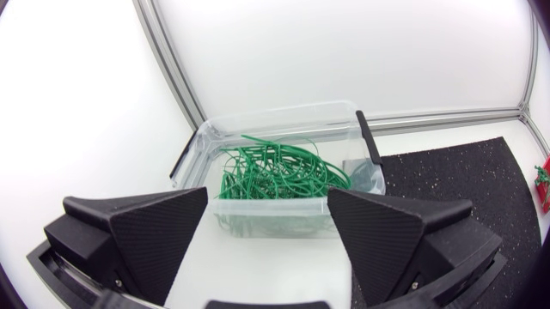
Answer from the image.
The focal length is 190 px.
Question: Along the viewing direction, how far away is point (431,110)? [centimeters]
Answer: Roughly 41 cm from the viewpoint.

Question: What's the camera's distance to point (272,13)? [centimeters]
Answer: Around 34 cm.

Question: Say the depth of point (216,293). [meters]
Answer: Depth: 0.27 m.

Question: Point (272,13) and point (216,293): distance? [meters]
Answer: About 0.56 m, straight-line.

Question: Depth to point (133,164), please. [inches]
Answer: Approximately 12 in.

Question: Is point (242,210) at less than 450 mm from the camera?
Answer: Yes

